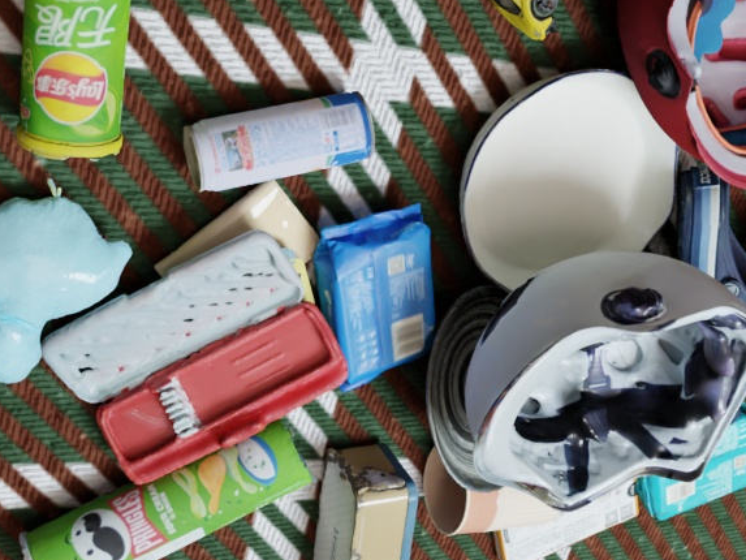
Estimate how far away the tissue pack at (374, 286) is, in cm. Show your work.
Endpoints: (371, 214), (371, 381)
Real size ≈ 13.6 cm
Size in the image = 381 - 214 = 167 px
Focal length ≈ 1190 px
Distance from the camera = focal length · real size / size in the image = 1190 · 13.6 / 167 = 96.9 cm
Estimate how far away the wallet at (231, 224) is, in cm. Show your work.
Endpoints: (154, 267), (308, 267)
Real size ≈ 12.1 cm
Size in the image = 308 - 154 = 154 px
Distance from the camera = focal length · real size / size in the image = 1190 · 12.1 / 154 = 93.5 cm
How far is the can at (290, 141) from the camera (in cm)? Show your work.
Endpoints: (186, 160), (371, 122)
Real size ≈ 14.0 cm
Size in the image = √((371 - 186)² + (160 - 122)²) = 189 px
Distance from the camera = focal length · real size / size in the image = 1190 · 14.0 / 189 = 88.1 cm
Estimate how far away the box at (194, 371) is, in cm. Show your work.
Endpoints: (57, 378), (289, 254)
Real size ≈ 20.5 cm
Size in the image = √((289 - 57)² + (378 - 254)²) = 263 px
Distance from the camera = focal length · real size / size in the image = 1190 · 20.5 / 263 = 92.8 cm
